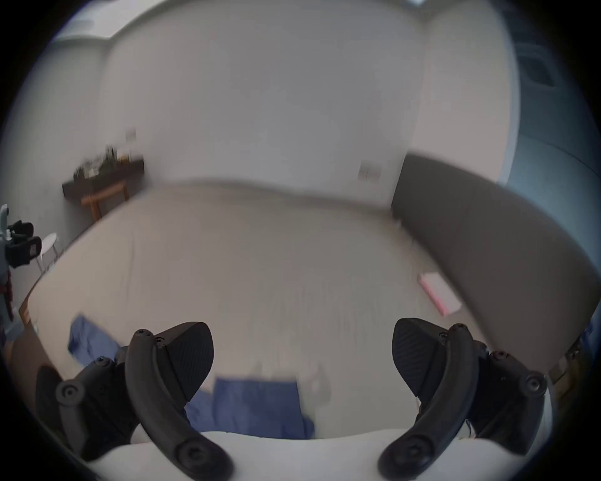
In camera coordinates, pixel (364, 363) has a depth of 36 centimeters.
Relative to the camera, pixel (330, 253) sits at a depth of 75 centimeters.
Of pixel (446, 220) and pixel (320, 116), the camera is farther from pixel (320, 116).
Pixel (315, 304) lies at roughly 51 centimeters from the camera.
